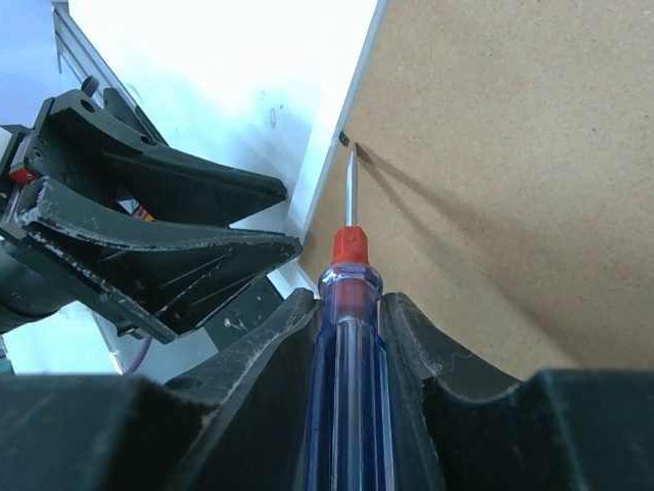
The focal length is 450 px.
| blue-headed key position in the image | blue-headed key not visible |
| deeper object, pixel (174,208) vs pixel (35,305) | pixel (174,208) |
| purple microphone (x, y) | not visible |
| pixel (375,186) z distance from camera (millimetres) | 209 |
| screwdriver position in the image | (345,409) |
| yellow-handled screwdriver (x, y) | not in this picture |
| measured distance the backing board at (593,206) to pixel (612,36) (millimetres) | 50 |
